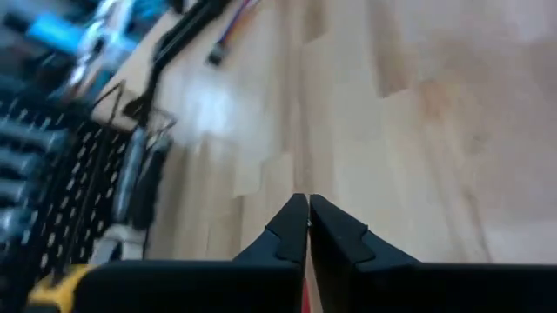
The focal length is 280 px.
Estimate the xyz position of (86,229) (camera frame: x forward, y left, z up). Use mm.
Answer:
(396, 276, -100)

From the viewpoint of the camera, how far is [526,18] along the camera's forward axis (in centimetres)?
17.0

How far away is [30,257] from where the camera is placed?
0.345m

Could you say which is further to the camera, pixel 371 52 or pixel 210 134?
pixel 210 134

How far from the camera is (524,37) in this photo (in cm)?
16.8

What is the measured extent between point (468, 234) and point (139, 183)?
36.6 cm

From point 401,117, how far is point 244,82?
0.234m

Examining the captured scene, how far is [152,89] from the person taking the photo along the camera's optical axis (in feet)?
2.106

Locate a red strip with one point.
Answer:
(305, 296)

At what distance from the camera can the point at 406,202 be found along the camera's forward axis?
0.604 ft

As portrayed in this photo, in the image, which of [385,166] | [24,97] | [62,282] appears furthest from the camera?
[24,97]

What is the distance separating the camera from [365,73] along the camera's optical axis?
243 millimetres

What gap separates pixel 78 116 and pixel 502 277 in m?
0.529

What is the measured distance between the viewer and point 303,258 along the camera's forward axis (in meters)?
0.063

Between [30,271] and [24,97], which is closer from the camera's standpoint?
[30,271]

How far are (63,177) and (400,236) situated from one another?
440 millimetres

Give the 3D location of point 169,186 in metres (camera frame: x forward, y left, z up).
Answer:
(0.432, 0.172, -0.042)

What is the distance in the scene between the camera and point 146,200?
367 millimetres
